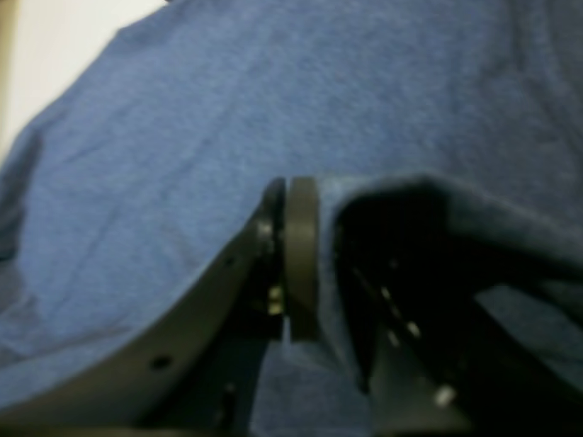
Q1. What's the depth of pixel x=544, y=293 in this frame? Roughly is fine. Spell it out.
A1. five inches

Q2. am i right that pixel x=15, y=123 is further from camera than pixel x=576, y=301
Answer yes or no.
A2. yes

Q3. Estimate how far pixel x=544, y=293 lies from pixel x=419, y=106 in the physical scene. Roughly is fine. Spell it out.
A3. four inches

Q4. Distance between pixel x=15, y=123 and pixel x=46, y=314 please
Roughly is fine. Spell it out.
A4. thirteen inches

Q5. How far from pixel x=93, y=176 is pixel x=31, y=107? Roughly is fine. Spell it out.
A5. nine inches

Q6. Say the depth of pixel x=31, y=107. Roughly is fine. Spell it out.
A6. twenty-two inches

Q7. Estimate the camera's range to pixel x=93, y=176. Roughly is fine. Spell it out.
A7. sixteen inches

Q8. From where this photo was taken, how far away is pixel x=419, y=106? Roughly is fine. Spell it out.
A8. eight inches

